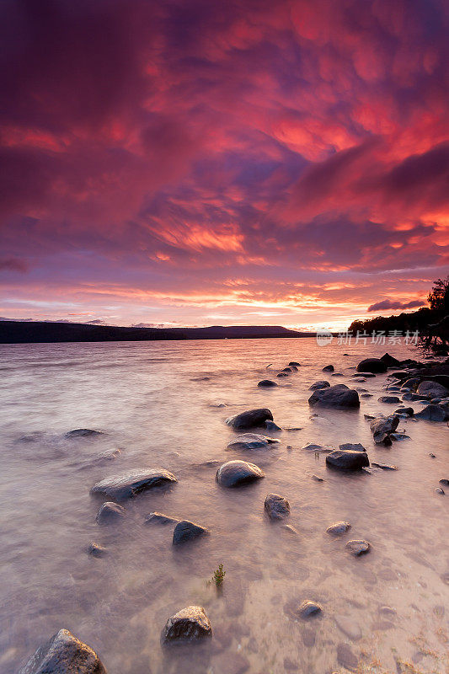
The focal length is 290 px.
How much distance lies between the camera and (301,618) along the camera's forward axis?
2.18 meters

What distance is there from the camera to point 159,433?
7.09 m

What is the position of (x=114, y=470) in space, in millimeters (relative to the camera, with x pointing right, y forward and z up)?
(-1907, 4965, -2325)

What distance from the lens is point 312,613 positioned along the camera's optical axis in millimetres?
2203

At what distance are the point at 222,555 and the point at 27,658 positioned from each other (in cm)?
162

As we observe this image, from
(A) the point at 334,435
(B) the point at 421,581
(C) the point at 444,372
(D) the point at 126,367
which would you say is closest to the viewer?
(B) the point at 421,581

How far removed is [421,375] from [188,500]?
12.8m

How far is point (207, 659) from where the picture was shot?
1889 millimetres

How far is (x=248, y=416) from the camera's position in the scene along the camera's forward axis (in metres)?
7.35

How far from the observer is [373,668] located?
1.80 m

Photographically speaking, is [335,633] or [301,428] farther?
[301,428]

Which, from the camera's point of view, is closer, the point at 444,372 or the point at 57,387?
the point at 444,372

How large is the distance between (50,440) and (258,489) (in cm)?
518

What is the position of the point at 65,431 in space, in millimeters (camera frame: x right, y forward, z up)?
(-4071, 7289, -2423)

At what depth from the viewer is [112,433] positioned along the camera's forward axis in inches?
281

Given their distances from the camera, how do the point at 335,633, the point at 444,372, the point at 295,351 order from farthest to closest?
1. the point at 295,351
2. the point at 444,372
3. the point at 335,633

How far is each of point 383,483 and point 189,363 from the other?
23.9m

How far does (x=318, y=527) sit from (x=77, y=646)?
2.49m

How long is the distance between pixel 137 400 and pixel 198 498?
25.7 ft

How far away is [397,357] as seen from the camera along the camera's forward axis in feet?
103

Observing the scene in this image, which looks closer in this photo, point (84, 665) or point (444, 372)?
point (84, 665)

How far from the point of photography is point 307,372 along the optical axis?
1903 cm

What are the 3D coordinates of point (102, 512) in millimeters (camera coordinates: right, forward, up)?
(-1521, 3549, -2186)
